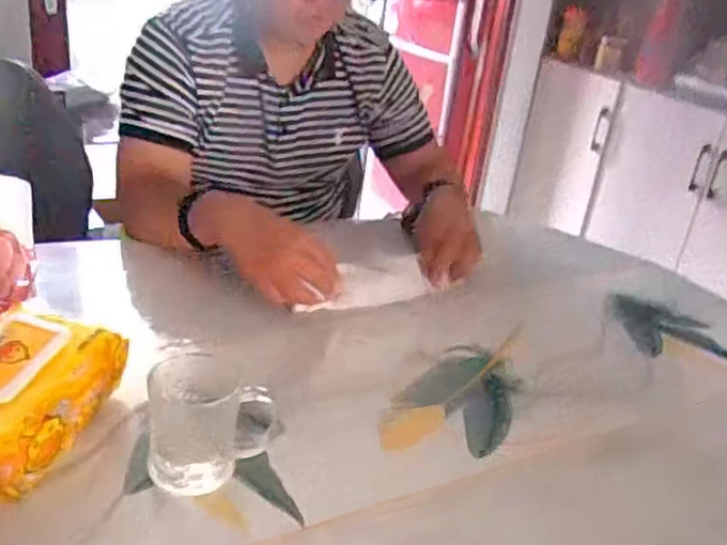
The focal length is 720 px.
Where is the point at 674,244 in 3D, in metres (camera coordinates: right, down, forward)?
(0.985, -0.090, 2.282)

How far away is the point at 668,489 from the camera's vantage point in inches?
26.65

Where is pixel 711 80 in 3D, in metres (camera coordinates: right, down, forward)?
(1.062, -0.586, 2.197)

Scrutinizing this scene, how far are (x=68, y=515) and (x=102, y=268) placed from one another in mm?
800

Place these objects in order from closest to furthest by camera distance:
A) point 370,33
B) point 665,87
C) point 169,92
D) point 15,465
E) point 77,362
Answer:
point 15,465
point 77,362
point 169,92
point 370,33
point 665,87

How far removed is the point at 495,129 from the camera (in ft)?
8.70

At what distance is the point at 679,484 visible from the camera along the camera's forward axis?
68.1 cm

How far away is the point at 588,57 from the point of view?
2514 mm

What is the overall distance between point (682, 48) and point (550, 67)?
0.45 meters

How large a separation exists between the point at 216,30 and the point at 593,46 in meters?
1.83

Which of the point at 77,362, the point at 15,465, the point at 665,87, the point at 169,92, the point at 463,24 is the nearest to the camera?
the point at 15,465

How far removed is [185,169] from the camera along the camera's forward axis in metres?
1.11

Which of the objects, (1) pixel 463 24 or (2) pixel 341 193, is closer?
(2) pixel 341 193

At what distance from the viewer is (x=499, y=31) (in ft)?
8.30

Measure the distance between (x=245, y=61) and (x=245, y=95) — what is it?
0.05 meters

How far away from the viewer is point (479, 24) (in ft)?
8.15

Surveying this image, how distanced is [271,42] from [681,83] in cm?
163.7

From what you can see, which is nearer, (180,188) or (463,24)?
(180,188)

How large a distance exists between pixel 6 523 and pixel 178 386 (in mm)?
157

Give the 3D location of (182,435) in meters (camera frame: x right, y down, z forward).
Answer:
(-0.146, 0.131, 0.580)

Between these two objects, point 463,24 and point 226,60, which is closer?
point 226,60

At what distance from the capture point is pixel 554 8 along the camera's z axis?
2556 mm

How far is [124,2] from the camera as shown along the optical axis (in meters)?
1.94
